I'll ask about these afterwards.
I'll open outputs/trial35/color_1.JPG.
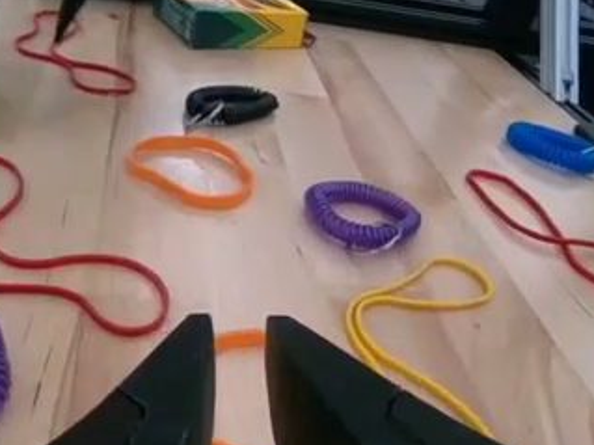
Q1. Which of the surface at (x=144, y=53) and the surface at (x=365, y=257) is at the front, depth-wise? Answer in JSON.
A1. {"estimate": "surface at (x=365, y=257)"}

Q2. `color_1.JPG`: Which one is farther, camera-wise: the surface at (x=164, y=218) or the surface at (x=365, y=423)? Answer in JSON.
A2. {"estimate": "surface at (x=164, y=218)"}

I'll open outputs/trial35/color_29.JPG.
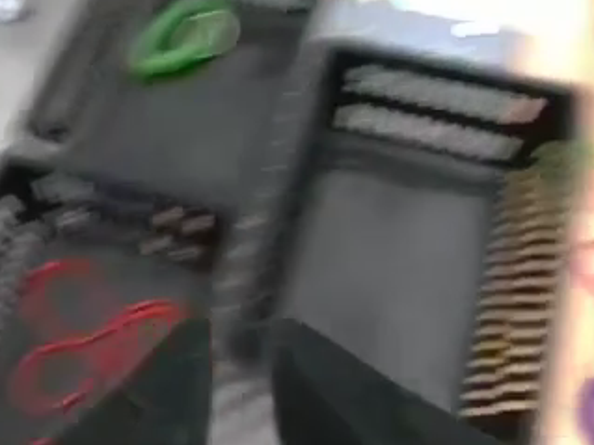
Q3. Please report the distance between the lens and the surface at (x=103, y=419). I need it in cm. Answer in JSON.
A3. {"estimate_cm": 6.4}

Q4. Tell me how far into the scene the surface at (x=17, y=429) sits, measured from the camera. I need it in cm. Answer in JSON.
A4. {"estimate_cm": 24.2}

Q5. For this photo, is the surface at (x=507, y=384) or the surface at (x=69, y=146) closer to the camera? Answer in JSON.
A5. {"estimate": "surface at (x=507, y=384)"}

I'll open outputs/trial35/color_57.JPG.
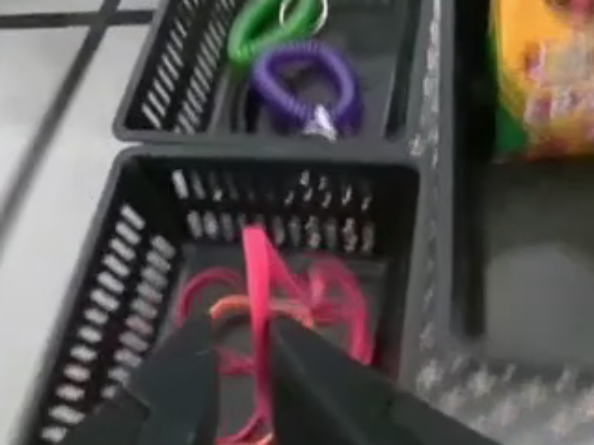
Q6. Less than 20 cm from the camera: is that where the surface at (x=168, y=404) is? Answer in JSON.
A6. {"estimate": true}

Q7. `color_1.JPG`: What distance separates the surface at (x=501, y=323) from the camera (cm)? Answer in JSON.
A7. {"estimate_cm": 26.0}

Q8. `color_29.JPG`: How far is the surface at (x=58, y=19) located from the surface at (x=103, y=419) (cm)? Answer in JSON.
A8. {"estimate_cm": 172.0}

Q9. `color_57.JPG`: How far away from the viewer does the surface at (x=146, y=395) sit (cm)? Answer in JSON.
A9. {"estimate_cm": 7.1}

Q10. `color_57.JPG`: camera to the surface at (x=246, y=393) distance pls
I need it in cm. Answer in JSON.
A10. {"estimate_cm": 22.4}

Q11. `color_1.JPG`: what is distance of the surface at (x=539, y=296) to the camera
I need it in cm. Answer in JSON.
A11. {"estimate_cm": 28.2}

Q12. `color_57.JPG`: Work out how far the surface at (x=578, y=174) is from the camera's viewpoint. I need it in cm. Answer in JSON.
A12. {"estimate_cm": 24.9}

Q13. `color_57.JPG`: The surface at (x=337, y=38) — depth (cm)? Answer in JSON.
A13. {"estimate_cm": 30.8}

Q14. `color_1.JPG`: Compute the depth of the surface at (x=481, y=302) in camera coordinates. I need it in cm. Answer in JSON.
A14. {"estimate_cm": 26.7}

